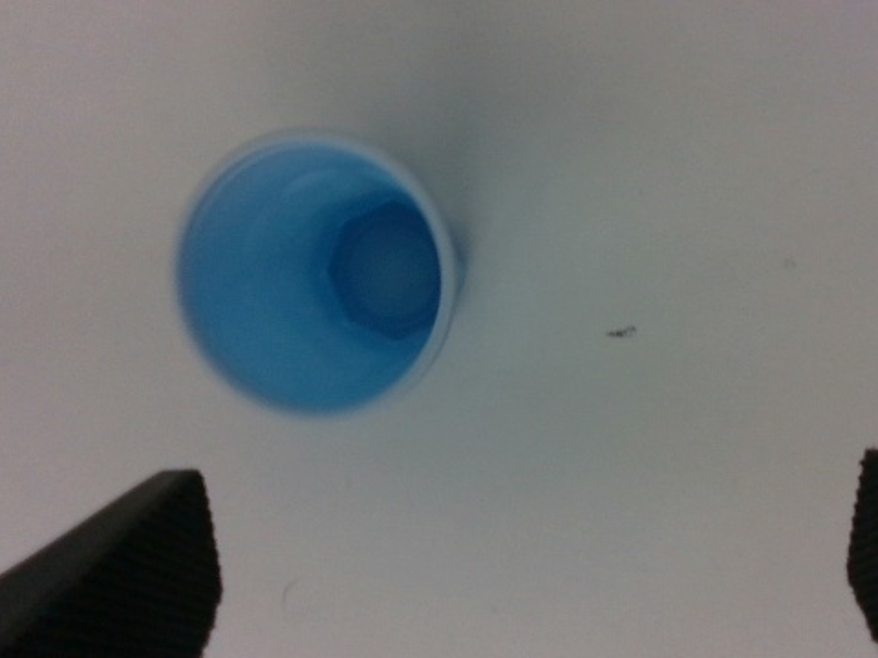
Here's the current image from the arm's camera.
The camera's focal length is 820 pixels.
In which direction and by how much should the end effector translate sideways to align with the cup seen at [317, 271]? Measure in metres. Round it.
0.07 metres left to line up with the cup seen at [317, 271].
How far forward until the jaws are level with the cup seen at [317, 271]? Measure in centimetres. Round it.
15 centimetres or so.
